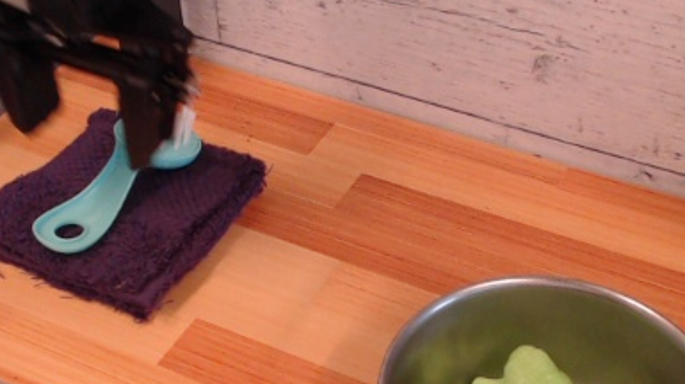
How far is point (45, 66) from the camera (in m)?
0.461
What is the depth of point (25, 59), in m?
0.447
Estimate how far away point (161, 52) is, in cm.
41.7
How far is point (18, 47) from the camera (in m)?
0.439
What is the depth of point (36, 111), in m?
0.466
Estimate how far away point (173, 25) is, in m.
0.411
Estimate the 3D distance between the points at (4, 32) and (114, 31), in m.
0.057
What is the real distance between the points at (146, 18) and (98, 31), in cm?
1.9
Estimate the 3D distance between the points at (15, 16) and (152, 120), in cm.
7.4
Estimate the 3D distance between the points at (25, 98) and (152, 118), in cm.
6.9
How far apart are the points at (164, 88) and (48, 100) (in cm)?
7.8
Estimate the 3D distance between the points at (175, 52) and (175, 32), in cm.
0.7
